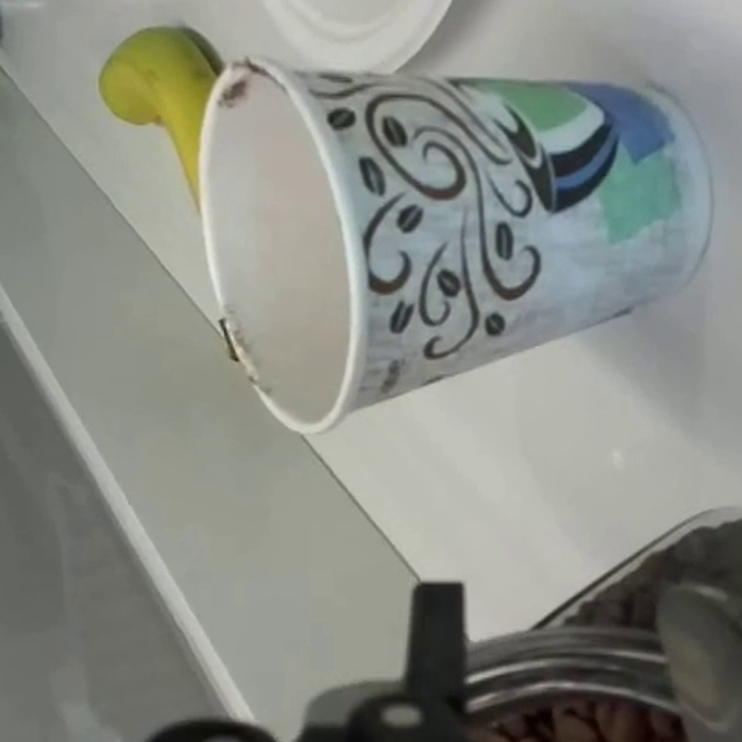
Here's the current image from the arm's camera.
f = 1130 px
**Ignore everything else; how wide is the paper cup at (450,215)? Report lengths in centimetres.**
6.7

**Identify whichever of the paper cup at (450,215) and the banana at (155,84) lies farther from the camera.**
banana

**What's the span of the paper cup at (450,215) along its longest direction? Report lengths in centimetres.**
12.9

